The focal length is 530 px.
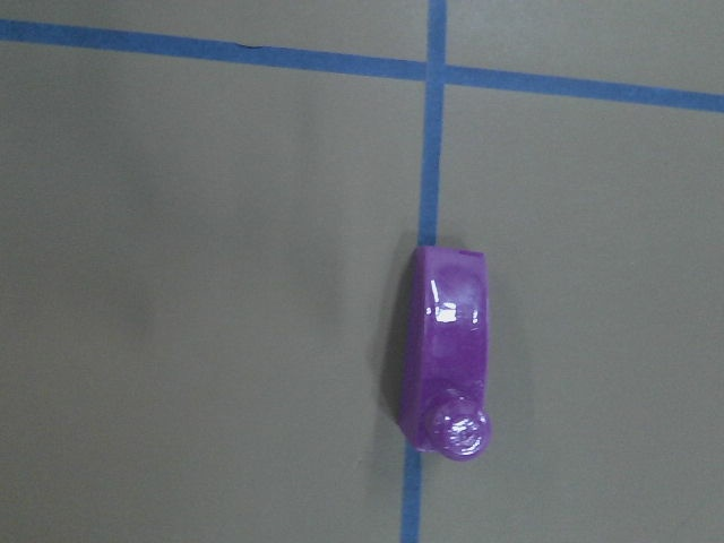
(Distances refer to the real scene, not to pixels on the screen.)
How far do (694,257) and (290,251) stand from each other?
0.22 metres

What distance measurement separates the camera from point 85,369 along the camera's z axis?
255 mm

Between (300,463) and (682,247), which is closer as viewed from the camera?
(300,463)

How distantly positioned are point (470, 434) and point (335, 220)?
122mm

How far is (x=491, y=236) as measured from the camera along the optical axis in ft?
0.91

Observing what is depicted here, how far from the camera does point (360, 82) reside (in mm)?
269

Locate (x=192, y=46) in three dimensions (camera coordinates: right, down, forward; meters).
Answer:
(-0.084, -0.112, 0.259)

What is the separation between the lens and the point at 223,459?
0.26 metres

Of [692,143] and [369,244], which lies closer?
[369,244]

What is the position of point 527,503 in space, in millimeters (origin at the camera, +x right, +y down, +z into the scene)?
(89, 123, 282)

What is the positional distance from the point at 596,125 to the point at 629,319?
108 millimetres

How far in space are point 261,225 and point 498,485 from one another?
0.18 meters

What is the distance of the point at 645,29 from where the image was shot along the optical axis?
0.29 meters

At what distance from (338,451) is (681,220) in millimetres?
226

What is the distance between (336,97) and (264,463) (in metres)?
0.19

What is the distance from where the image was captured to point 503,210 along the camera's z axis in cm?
27.9

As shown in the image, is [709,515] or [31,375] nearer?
[31,375]

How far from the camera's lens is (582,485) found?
0.938 ft

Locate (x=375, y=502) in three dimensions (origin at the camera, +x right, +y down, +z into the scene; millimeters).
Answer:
(6, 118, 272)

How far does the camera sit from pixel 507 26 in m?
0.28

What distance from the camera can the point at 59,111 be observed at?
0.827ft
